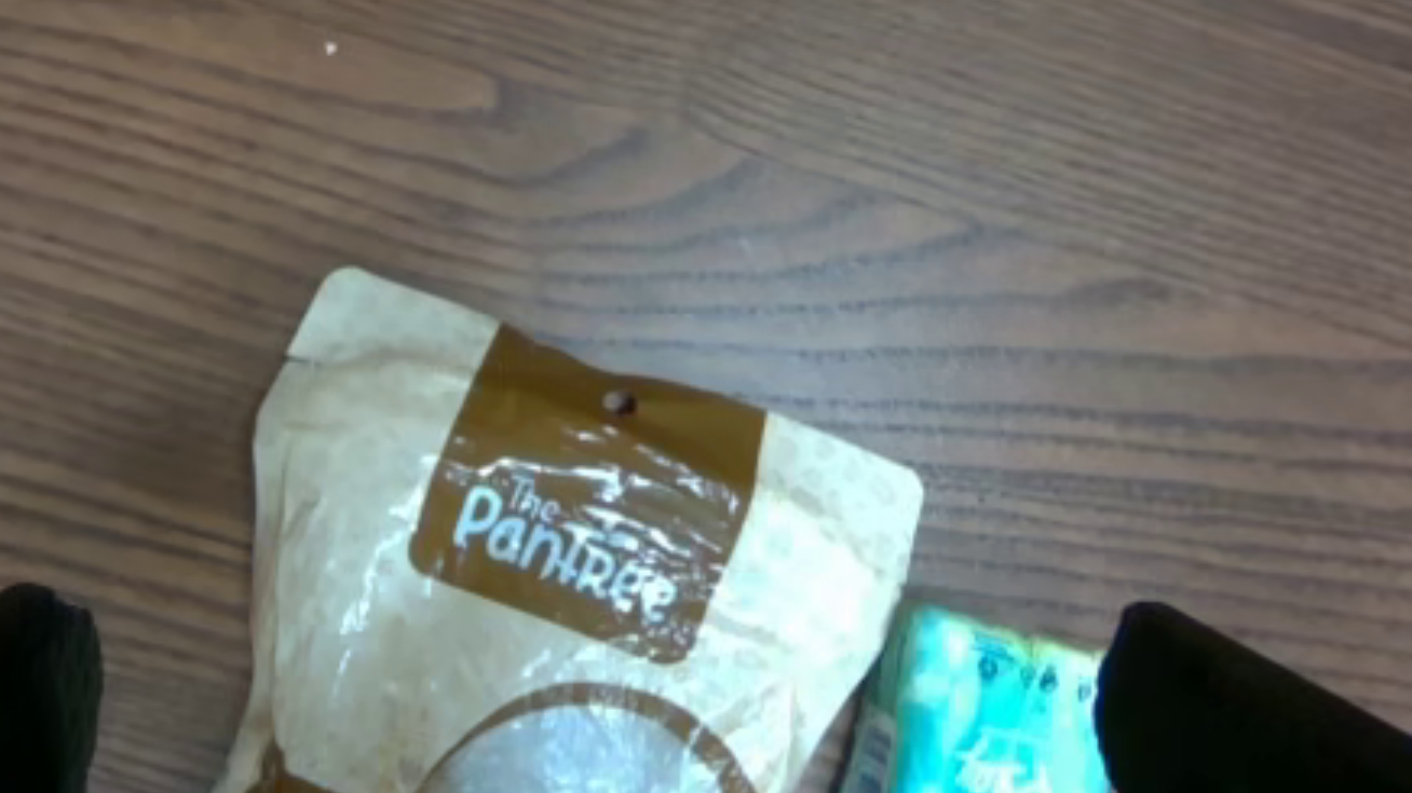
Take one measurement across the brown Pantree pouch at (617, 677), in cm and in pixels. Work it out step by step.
Actual size ≈ 13.3 cm
Edge pixels: (256, 557), (815, 743)
Apparent size = √((815 - 256)² + (743 - 557)²) = 589 px
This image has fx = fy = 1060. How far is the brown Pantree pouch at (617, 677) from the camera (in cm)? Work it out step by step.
Depth = focal length × actual size / apparent size = 1060 × 13.3 / 589 = 23.9 cm
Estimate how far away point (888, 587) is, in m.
0.25
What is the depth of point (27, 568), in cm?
24.2
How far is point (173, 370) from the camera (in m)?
0.25
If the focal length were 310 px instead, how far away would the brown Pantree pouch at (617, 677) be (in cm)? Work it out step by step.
Depth = focal length × actual size / apparent size = 310 × 13.3 / 589 = 7.0 cm
